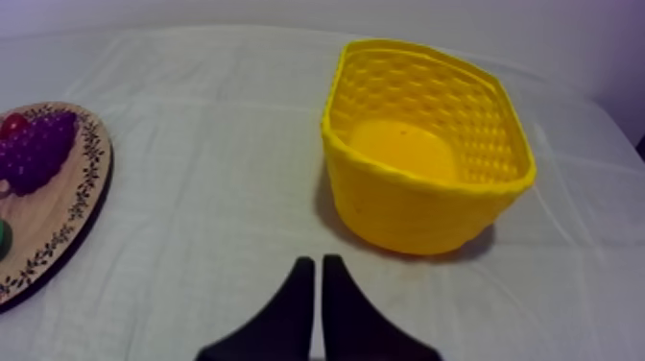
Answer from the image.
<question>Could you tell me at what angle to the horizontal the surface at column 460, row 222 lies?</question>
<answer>82 degrees.</answer>
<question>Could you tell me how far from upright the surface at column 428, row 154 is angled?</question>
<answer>90 degrees.</answer>
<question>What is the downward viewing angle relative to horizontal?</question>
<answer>46 degrees.</answer>
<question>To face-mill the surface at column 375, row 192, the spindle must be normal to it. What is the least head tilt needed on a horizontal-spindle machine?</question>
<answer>10 degrees.</answer>
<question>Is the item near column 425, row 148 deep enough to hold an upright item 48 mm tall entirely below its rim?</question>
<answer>Yes.</answer>
